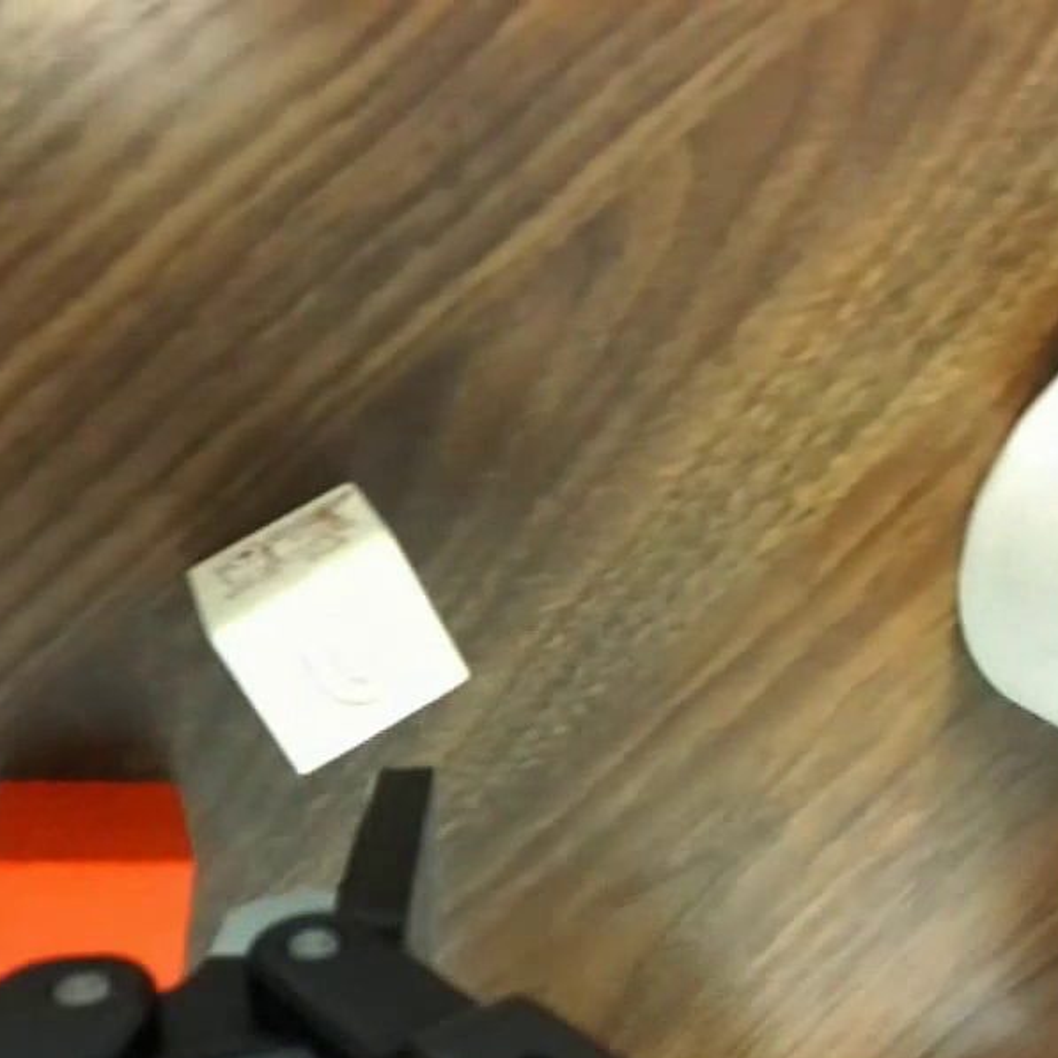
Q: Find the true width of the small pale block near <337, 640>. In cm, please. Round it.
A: It measures about 3 cm.
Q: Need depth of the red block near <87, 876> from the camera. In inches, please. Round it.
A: 8 in.
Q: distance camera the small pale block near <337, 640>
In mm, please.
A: Its depth is about 196 mm.
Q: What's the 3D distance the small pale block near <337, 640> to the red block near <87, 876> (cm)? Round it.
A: 5 cm
